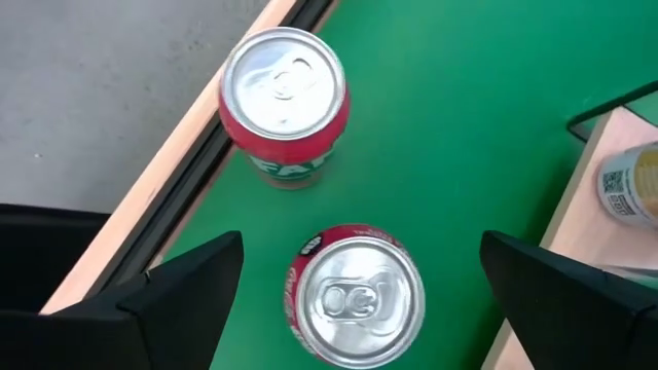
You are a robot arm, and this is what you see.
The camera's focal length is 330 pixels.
Need depth of the red Fanta can seen at column 283, row 108 from the camera.
(A) 24.9 inches (B) 2.7 inches (C) 5.7 inches (D) 11.9 inches
C
In this picture, how far from the camera is the point at column 539, row 130?
(A) 19.0 inches (B) 6.9 inches (C) 11.5 inches (D) 4.2 inches
C
Tell me the distance from the viewpoint to the red Coke can seen at column 354, row 298.
(A) 1.7 inches (B) 5.3 inches (C) 9.4 inches (D) 3.0 inches
B
In this image, which is closer: the point at column 57, row 147 or the point at column 571, row 155?
(A) the point at column 57, row 147 (B) the point at column 571, row 155
B
Quick one: depth of the point at column 204, row 30?
(A) 25.3 inches (B) 15.8 inches (C) 9.8 inches (D) 40.7 inches
D
How far off is the point at column 494, row 41 from whoever took this picture?
(A) 17.4 inches (B) 11.8 inches
B
Which is the closer of the two, the point at column 307, row 120 or the point at column 145, row 205?
(A) the point at column 145, row 205 (B) the point at column 307, row 120
B
Checking: how far is the red Fanta can seen at column 283, row 108 from the red Coke can seen at column 354, row 298?
(A) 6.7 inches (B) 3.4 inches
B
